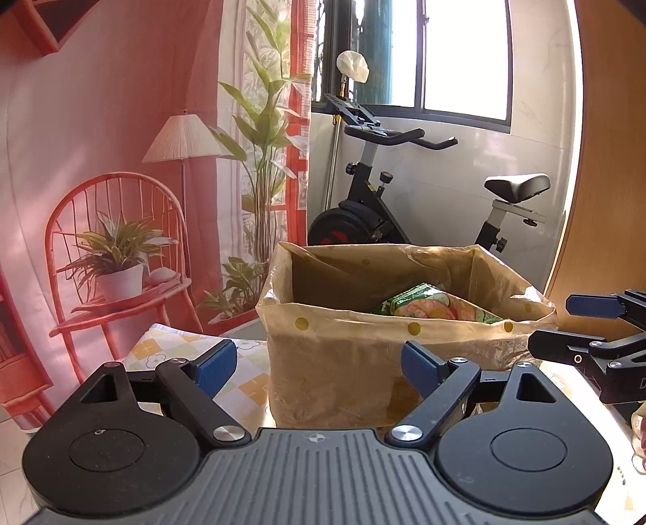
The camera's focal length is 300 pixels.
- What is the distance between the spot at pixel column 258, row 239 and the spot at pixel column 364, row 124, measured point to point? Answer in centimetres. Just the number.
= 62.2
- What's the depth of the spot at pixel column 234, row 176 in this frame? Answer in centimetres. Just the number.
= 85.0
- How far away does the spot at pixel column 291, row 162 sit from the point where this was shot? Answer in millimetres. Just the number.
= 1005
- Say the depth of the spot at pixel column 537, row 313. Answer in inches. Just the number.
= 10.4
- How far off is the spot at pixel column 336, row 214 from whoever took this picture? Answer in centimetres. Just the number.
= 134.5
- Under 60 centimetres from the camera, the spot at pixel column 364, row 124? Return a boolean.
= False
